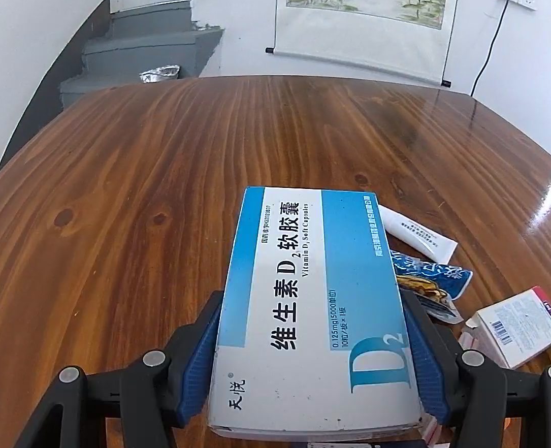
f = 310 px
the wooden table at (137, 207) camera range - 0.278 m.
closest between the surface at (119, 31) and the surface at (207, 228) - The surface at (207, 228).
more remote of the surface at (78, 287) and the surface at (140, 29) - The surface at (140, 29).
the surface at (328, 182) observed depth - 0.312 m.
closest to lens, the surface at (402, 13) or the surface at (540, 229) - The surface at (540, 229).
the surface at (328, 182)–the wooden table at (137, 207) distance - 0.191 m.
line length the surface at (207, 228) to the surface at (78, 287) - 0.120 m.
